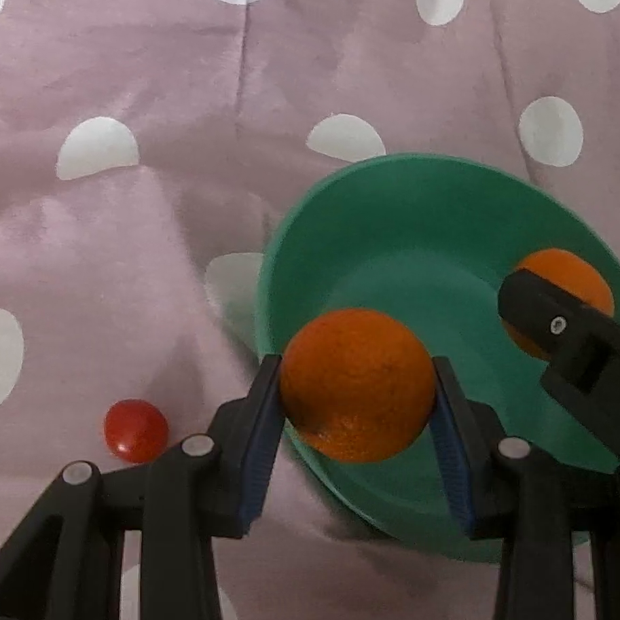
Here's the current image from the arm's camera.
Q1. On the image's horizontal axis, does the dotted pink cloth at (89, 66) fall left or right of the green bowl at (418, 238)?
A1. Left.

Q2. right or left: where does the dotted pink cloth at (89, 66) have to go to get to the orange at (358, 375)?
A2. Right.

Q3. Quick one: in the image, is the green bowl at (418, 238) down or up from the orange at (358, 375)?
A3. Up.

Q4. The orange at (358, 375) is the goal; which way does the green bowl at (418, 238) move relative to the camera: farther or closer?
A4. Closer.

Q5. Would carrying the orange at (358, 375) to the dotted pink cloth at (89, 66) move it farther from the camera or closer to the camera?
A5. Farther.

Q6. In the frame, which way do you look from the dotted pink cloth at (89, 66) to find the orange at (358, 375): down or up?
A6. Down.

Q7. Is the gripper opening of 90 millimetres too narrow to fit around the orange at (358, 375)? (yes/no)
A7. No.

